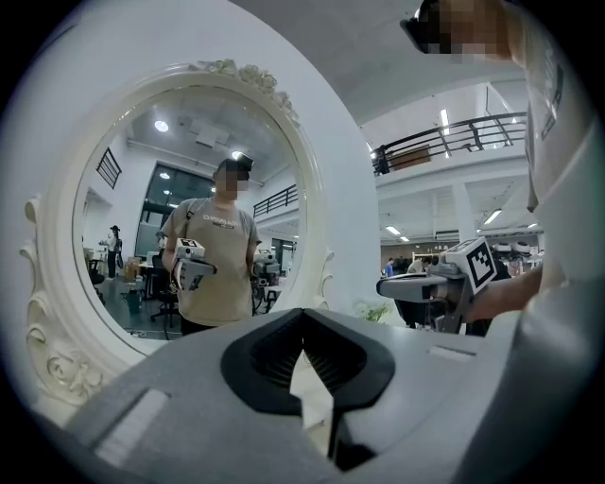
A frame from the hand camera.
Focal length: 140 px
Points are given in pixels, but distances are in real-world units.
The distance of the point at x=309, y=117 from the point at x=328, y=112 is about 236 mm.
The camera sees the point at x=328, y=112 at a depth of 524 mm.
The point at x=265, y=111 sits 301 mm from the camera.
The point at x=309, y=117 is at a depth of 398 mm.
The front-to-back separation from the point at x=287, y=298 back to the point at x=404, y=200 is 2416 mm.
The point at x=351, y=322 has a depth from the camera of 75 mm.
